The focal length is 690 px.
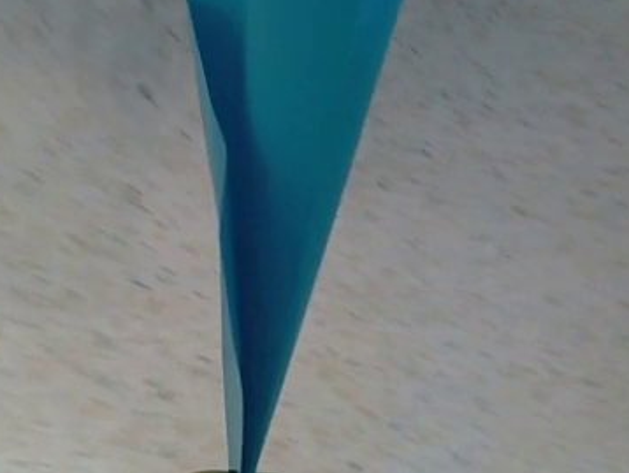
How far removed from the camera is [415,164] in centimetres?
28.4

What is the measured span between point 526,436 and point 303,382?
4.40 inches

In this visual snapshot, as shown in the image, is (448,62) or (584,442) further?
(584,442)

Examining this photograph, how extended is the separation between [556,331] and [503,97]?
10.5cm

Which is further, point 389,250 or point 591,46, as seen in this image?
point 591,46

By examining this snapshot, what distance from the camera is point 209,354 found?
25.7 centimetres

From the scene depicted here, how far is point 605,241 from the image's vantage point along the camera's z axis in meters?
0.32

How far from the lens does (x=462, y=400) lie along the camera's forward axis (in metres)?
0.30

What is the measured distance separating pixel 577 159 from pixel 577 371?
3.74 inches

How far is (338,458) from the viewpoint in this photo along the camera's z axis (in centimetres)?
28.1

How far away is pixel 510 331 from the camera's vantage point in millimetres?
308

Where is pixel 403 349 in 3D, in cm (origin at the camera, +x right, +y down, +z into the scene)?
(3.6, 4.6, 28.8)

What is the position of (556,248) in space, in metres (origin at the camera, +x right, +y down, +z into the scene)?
(0.104, 0.006, 0.313)

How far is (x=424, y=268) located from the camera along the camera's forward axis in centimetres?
28.9

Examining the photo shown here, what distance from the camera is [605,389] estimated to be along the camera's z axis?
1.084ft

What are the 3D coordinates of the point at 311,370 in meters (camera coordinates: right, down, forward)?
(-0.002, 0.053, 0.273)

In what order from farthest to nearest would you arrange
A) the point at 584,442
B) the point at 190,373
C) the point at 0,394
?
the point at 584,442, the point at 190,373, the point at 0,394

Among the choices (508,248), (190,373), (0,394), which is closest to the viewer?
(0,394)

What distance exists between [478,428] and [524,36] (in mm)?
167

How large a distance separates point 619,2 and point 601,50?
0.02 meters

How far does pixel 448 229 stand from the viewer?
0.959ft

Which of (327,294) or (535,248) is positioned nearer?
(327,294)

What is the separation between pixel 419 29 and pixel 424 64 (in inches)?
0.54
